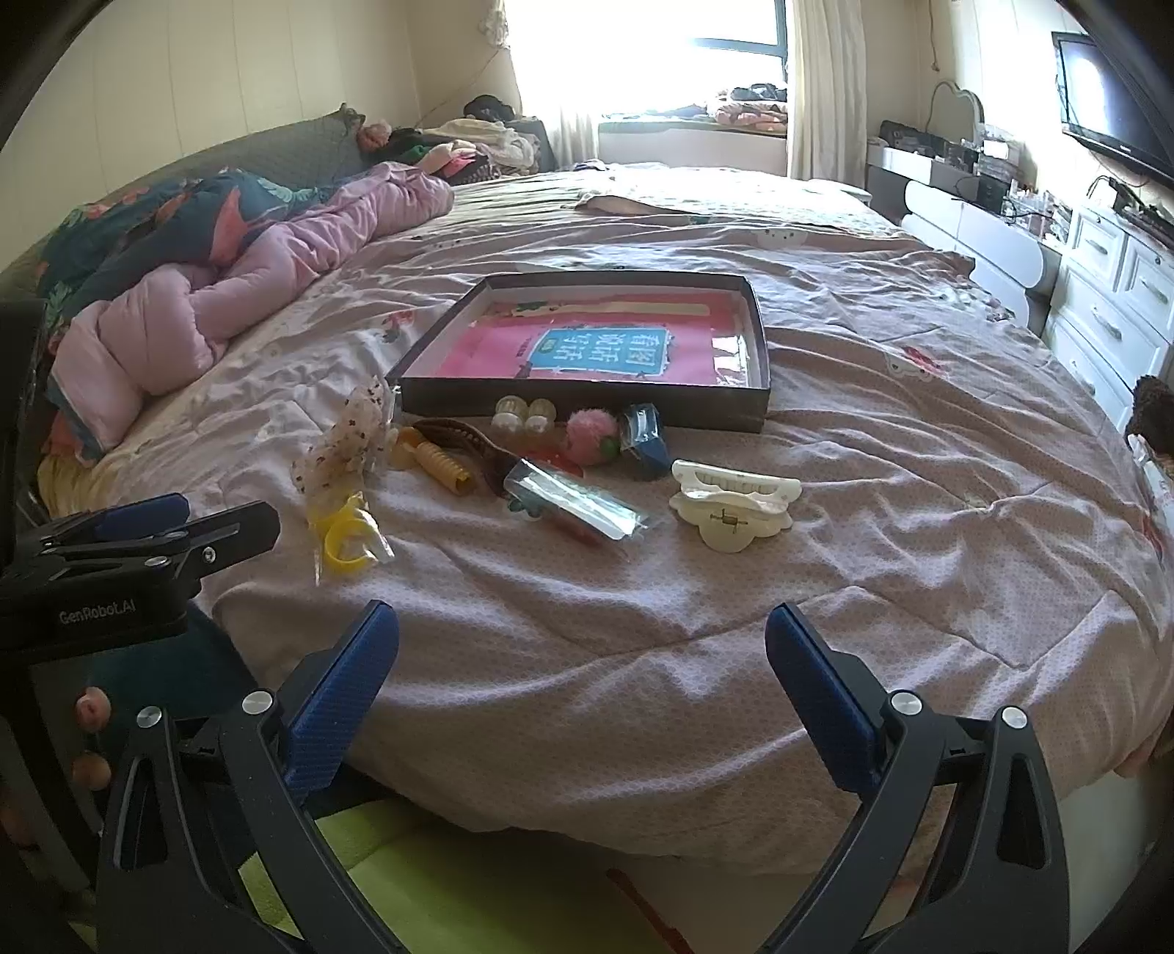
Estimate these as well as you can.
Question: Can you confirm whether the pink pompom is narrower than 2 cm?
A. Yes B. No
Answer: B. No

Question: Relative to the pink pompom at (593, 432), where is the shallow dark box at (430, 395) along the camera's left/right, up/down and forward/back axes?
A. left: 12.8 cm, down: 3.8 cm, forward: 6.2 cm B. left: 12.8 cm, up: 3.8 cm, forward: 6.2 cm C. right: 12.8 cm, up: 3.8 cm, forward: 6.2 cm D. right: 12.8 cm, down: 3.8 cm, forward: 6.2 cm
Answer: B. left: 12.8 cm, up: 3.8 cm, forward: 6.2 cm

